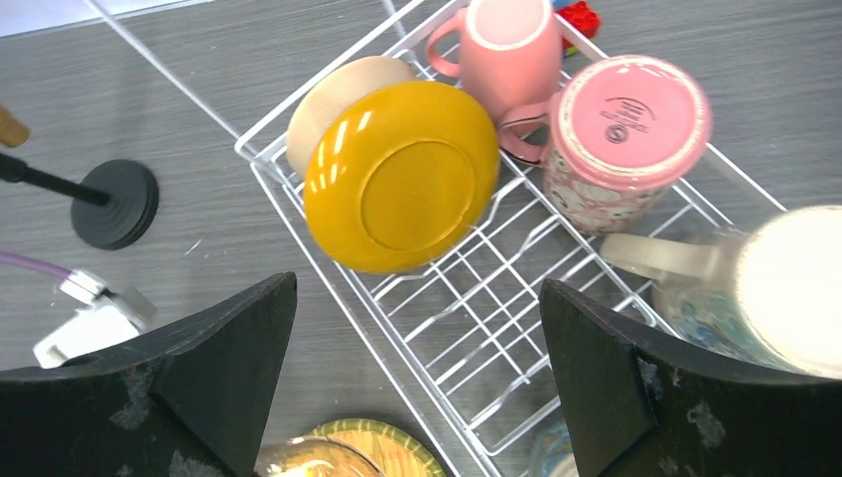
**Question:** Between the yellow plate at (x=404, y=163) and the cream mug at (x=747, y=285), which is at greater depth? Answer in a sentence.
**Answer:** Of the yellow plate at (x=404, y=163) and the cream mug at (x=747, y=285), the one with the larger depth is the yellow plate.

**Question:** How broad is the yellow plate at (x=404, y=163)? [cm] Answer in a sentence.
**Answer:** The span of the yellow plate at (x=404, y=163) from edge to edge is 14.3cm.

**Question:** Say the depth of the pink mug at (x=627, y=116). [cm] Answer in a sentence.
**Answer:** The pink mug at (x=627, y=116) appears at a camera distance of 24.5cm.

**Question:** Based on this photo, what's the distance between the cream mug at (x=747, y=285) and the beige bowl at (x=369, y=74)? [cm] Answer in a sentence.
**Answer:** The cream mug at (x=747, y=285) and the beige bowl at (x=369, y=74) sit about 23.4cm from each other.

